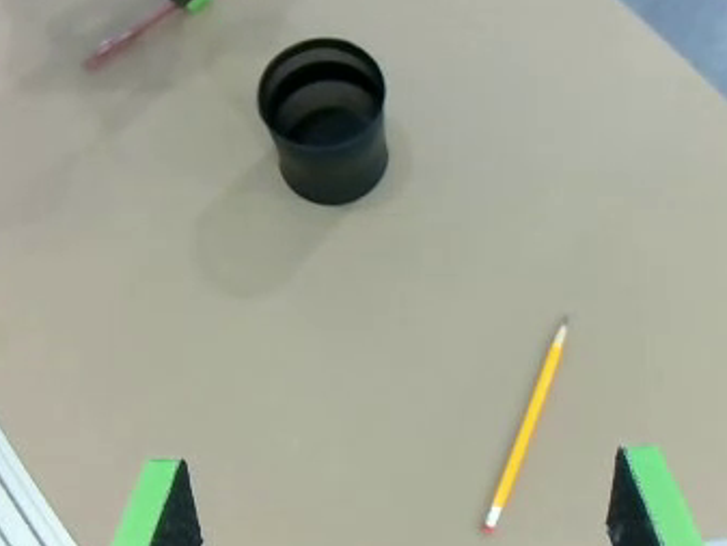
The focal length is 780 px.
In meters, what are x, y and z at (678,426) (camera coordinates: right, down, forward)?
(0.220, 0.108, 0.514)

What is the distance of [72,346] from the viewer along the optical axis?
1.814ft

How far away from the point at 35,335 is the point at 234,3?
0.314 metres

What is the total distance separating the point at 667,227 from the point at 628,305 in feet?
0.227

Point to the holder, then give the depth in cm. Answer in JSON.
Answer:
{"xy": [324, 119], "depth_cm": 56.0}

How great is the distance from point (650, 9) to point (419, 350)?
1455 mm

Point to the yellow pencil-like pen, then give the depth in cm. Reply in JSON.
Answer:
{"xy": [527, 428], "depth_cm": 51.4}

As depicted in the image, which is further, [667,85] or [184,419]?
[667,85]

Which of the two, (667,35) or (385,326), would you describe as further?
(667,35)

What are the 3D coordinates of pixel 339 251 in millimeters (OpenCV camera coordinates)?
(-17, -15, 563)

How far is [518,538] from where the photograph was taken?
0.500 meters

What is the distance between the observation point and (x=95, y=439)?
53.3 cm

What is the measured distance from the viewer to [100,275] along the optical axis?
567 mm

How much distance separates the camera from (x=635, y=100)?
1.919ft

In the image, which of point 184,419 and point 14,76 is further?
point 14,76

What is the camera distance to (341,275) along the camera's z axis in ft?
1.829

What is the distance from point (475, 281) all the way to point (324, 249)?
0.361 feet

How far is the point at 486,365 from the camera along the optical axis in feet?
1.753

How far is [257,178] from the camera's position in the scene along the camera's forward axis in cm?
58.3
